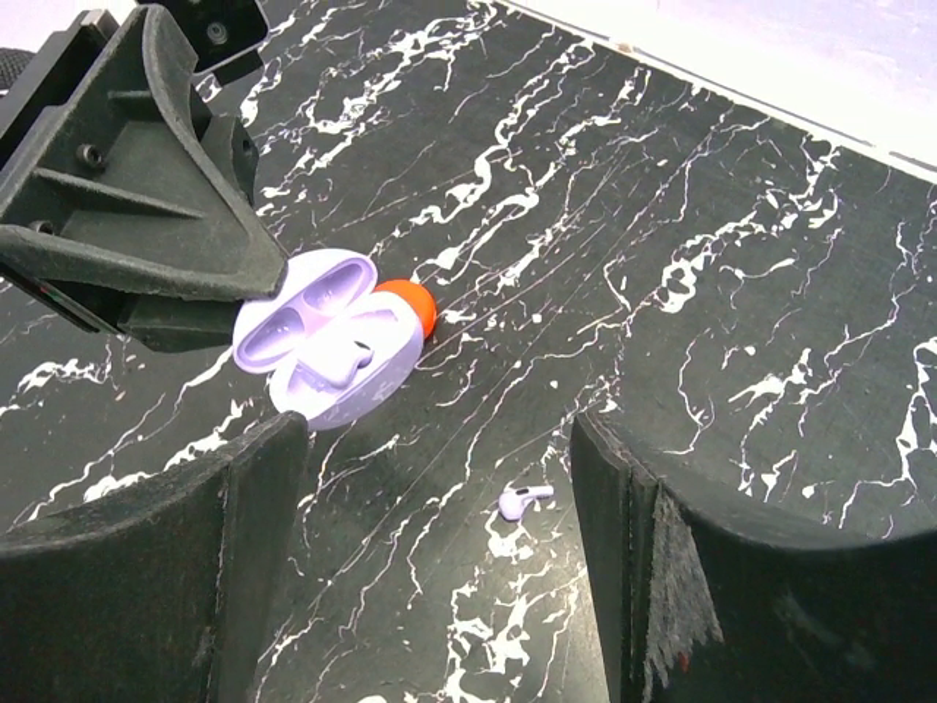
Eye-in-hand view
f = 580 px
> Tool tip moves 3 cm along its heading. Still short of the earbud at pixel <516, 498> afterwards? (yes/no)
Yes
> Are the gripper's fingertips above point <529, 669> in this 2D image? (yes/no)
Yes
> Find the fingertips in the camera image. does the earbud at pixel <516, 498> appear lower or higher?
Lower
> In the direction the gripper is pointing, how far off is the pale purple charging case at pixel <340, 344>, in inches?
Around 1.0 in
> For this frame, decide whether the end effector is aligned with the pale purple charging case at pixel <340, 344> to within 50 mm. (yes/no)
Yes
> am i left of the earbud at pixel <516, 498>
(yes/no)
Yes
